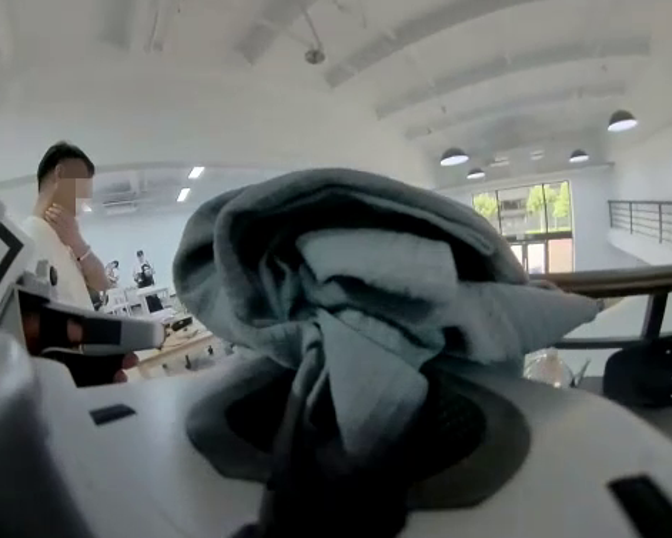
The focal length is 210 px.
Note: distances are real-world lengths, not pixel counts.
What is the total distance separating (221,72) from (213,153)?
1054mm

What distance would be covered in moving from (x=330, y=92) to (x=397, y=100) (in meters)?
1.475

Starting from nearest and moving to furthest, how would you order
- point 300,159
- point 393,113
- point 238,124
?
point 238,124 < point 300,159 < point 393,113

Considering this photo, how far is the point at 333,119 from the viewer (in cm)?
313.6

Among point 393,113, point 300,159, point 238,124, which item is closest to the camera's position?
point 238,124

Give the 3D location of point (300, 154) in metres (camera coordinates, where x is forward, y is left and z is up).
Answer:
(2.770, 0.533, 1.592)

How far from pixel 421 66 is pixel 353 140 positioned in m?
1.795

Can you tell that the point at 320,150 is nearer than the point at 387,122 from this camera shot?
Yes

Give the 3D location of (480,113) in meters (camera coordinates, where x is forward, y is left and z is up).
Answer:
(3.343, -3.118, 3.373)

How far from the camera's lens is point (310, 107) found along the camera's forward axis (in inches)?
109.26

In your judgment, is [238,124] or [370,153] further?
[370,153]

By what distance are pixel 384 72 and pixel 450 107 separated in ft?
6.055

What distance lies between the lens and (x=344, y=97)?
10.659 ft

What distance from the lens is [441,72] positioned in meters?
2.560

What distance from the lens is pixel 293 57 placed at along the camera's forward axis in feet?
6.716

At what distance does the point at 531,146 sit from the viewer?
3654 mm

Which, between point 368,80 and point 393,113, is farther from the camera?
point 393,113

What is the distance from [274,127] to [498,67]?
12.891 ft

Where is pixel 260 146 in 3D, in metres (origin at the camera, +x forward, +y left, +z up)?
(2.348, 0.967, 1.481)

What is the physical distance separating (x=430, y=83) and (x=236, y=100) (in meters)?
3.332

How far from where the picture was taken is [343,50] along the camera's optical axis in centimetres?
215.3

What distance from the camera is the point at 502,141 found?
3.947m

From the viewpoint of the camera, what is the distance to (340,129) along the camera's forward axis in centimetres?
328.1
